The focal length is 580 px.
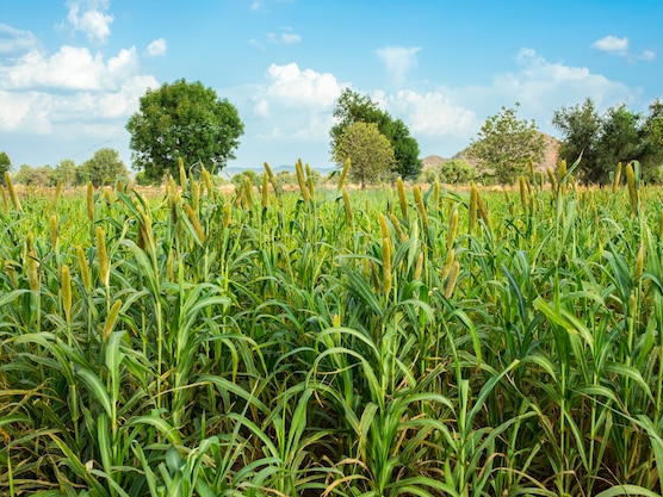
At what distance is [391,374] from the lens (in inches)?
70.2

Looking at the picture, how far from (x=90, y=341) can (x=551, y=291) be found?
1.75 meters

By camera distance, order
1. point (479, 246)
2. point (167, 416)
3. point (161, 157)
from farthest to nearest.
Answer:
point (161, 157)
point (479, 246)
point (167, 416)

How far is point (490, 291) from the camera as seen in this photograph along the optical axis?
2.49 meters

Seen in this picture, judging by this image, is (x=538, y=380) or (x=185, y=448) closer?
(x=185, y=448)

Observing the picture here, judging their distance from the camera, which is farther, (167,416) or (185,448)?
(167,416)

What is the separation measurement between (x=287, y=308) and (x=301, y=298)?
124mm

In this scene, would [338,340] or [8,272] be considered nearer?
[338,340]

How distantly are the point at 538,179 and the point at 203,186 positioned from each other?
197 cm

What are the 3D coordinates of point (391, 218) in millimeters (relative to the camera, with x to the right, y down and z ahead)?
(195, -97, 1878)

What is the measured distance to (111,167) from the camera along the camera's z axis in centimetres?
6128

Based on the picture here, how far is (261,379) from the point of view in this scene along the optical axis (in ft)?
6.69

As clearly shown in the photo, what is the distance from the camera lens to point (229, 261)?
2394 millimetres

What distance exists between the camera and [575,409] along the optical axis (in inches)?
83.6

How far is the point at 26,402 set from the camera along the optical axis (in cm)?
198

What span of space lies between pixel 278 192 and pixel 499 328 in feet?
4.19

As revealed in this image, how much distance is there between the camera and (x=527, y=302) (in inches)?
76.5

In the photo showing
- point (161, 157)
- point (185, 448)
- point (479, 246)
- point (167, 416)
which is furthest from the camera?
point (161, 157)

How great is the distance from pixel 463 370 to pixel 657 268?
29.9 inches

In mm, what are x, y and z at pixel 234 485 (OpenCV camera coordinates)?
(-255, 622, 1521)

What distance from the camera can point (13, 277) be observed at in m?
2.10

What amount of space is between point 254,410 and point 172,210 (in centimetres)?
74

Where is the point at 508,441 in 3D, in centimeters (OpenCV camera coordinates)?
(57, 62, 186)
